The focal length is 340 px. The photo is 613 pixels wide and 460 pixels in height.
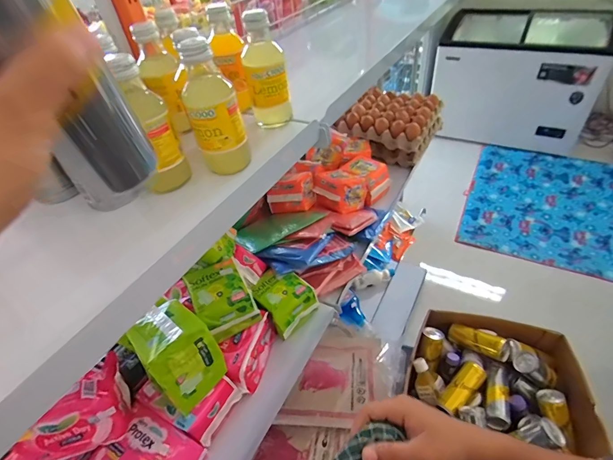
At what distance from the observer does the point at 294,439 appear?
2.545 ft

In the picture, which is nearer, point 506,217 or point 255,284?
point 255,284

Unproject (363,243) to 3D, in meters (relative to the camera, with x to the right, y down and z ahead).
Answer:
(0.127, 0.031, 0.770)

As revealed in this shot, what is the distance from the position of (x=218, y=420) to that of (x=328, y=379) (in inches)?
16.04

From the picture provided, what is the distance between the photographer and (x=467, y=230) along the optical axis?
1.979 meters

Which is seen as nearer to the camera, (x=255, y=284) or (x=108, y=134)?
(x=108, y=134)

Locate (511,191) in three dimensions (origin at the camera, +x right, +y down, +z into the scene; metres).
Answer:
(1.309, -0.248, 2.187)

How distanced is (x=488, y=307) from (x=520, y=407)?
4.742 ft

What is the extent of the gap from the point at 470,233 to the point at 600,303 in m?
0.699

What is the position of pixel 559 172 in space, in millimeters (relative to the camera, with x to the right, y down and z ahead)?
(1712, -391, 2322)

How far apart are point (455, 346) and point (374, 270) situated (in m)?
0.397

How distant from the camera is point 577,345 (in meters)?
1.840

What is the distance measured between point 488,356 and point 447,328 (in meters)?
0.110

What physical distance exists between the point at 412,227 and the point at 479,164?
1.441 metres

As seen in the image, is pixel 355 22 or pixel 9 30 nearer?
pixel 9 30

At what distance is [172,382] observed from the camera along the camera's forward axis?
45.9 cm

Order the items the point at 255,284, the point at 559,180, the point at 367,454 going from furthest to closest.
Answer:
the point at 559,180, the point at 255,284, the point at 367,454

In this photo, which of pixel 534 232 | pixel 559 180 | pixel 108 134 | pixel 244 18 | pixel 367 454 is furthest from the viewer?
pixel 559 180

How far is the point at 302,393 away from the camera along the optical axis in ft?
2.715

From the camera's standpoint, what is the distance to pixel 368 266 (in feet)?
4.050

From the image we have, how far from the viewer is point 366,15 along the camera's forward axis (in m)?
1.162

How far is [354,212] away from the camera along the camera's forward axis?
85.2 cm

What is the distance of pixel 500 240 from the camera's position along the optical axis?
6.269 feet
